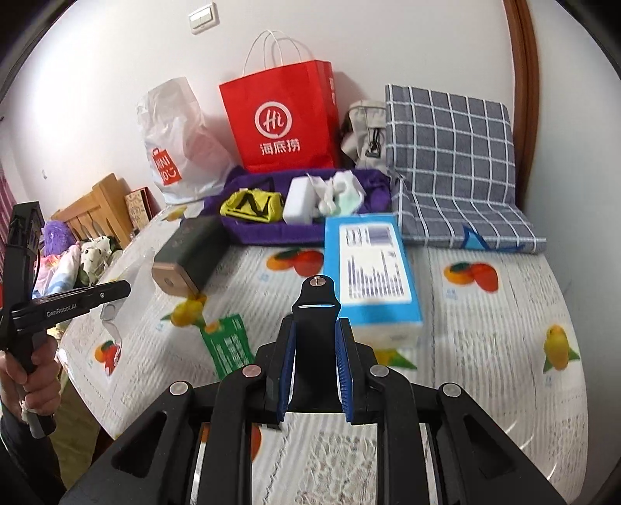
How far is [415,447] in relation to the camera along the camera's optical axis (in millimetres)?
41

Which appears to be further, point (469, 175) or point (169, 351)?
point (469, 175)

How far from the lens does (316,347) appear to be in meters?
0.114

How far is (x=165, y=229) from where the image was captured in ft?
1.602

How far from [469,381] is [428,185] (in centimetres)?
32.9

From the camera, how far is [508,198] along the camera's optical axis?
0.340 m

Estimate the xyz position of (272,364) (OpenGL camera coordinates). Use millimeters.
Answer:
(-15, -35, -78)

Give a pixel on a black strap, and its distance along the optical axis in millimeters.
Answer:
(316, 305), 127 millimeters

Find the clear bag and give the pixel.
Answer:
[124, 272]

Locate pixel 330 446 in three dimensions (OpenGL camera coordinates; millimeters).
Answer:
(13, -157, -163)

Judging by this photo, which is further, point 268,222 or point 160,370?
point 268,222

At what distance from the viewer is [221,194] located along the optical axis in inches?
18.65

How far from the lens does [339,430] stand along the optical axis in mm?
173

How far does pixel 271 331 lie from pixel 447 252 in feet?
0.853

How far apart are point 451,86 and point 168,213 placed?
0.796 meters

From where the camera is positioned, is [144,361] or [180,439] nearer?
[180,439]

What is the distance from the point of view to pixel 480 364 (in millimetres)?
186

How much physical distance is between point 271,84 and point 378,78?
0.815ft

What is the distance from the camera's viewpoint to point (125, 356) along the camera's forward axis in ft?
0.807
